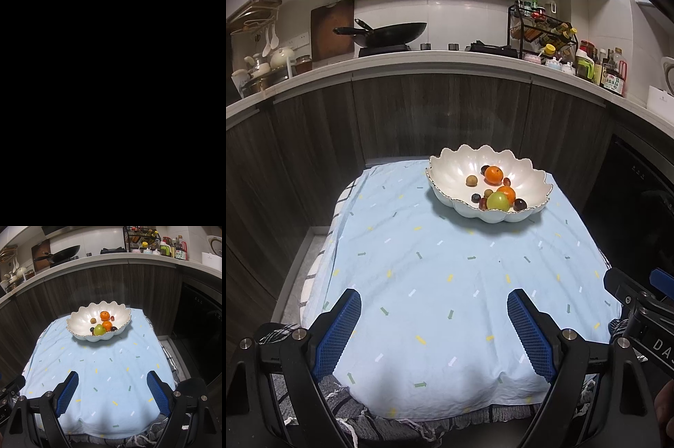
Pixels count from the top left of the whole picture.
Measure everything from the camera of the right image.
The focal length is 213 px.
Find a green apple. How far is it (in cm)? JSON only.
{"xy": [497, 202], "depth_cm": 40.0}
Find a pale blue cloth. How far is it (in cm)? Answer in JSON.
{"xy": [437, 275], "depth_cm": 33.3}
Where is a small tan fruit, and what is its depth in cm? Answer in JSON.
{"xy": [471, 181], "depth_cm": 48.9}
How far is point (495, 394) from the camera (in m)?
0.217
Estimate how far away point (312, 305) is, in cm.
28.2
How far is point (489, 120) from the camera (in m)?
0.632
